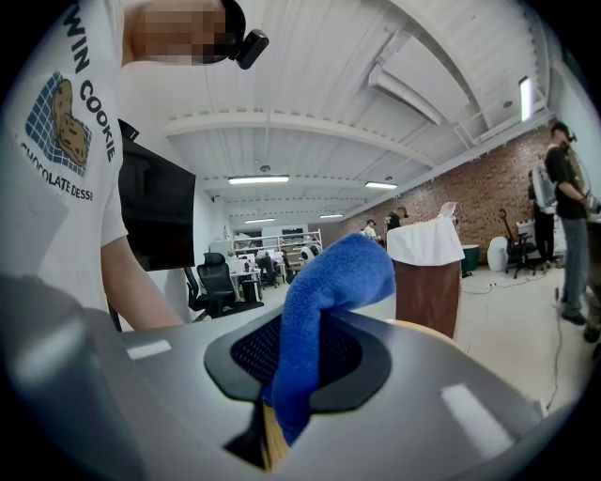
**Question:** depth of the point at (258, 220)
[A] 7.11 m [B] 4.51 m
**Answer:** B

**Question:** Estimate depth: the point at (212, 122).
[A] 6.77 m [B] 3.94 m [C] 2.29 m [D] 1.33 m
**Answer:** D

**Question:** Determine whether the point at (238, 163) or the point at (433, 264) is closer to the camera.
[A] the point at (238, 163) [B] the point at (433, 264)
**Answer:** B

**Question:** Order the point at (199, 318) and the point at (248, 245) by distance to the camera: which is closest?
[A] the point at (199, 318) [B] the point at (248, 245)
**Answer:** A

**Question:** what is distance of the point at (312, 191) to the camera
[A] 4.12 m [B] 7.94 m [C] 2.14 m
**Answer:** A

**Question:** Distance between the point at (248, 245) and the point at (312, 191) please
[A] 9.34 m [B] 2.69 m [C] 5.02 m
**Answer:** B

